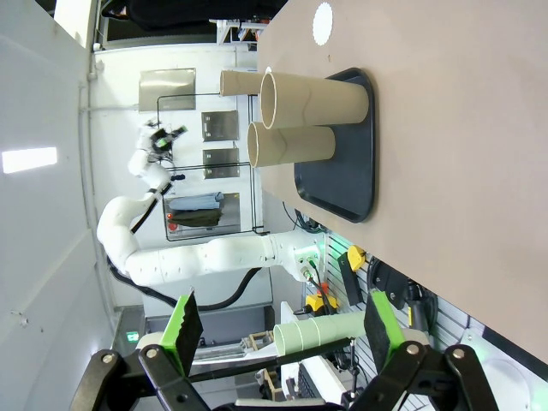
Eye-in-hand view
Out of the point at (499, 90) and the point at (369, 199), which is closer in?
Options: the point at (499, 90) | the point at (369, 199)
the point at (499, 90)
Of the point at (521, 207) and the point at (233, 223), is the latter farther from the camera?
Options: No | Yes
Yes
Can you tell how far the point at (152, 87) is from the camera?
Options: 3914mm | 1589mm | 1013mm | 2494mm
3914mm
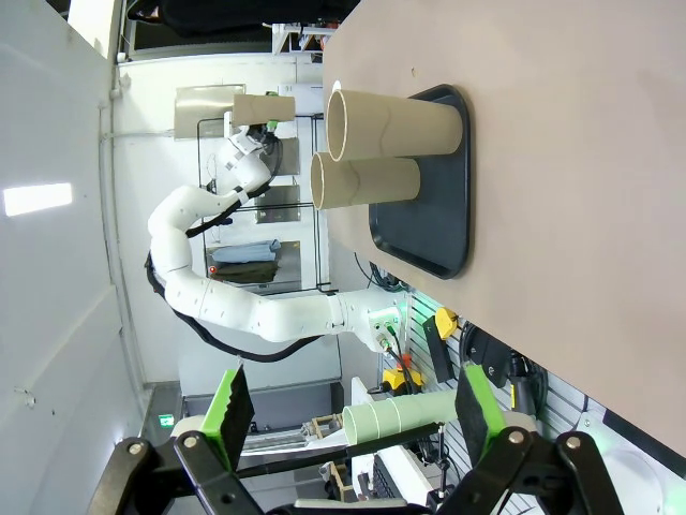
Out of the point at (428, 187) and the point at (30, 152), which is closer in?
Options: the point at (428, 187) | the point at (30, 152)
the point at (428, 187)
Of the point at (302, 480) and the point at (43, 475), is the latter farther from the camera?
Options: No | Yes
No
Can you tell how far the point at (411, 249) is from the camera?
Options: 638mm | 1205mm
638mm
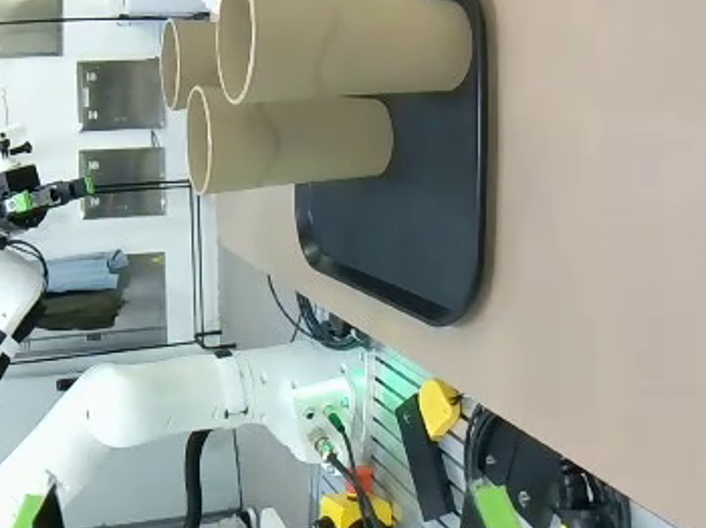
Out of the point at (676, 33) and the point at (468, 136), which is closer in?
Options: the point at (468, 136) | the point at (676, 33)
the point at (676, 33)
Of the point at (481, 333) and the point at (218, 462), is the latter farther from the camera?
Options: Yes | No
Yes
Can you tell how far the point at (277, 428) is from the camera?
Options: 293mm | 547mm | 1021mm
1021mm
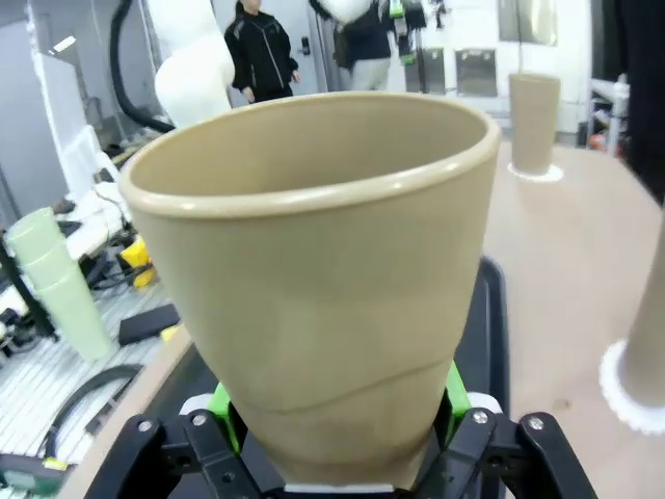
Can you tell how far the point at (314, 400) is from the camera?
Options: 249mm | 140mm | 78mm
78mm
